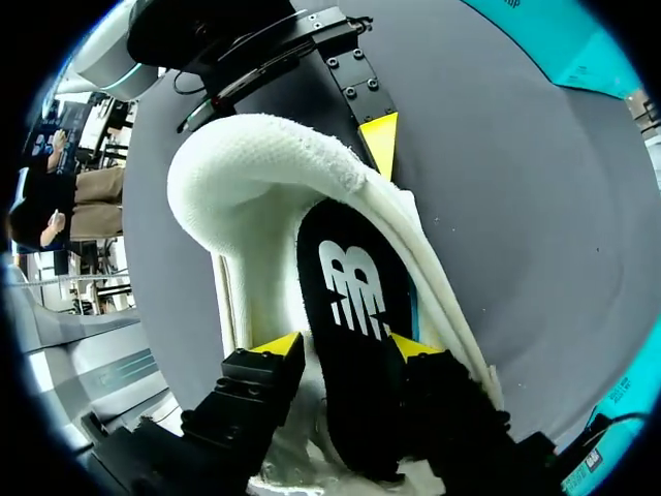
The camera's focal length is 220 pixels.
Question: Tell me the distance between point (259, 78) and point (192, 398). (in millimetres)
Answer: 386 mm.

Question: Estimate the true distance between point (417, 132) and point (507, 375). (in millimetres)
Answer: 197 mm.

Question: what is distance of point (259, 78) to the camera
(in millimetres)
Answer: 89 mm.

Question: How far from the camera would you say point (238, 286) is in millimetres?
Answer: 102 mm.

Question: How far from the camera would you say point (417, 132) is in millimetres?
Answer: 126 mm.

